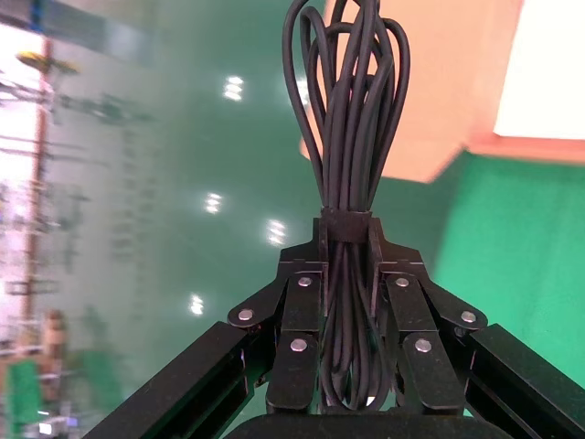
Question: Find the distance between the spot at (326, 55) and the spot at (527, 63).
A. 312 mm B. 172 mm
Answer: A.

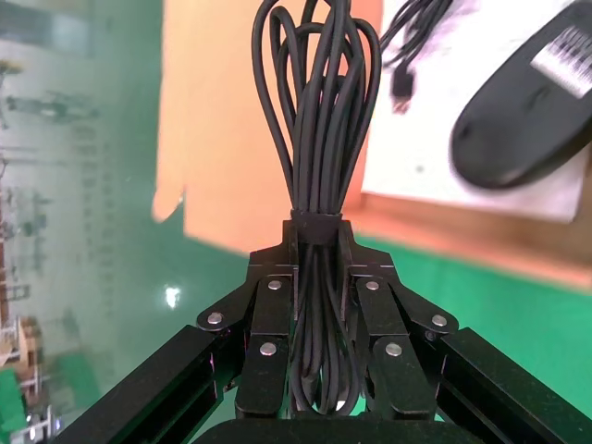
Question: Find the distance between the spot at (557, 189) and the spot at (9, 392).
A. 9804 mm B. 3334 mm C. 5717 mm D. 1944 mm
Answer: C.

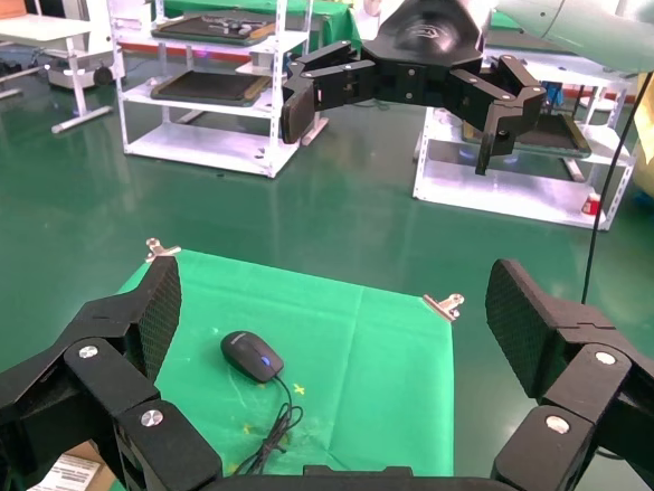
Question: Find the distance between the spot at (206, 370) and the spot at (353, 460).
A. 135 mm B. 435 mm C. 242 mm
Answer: C.

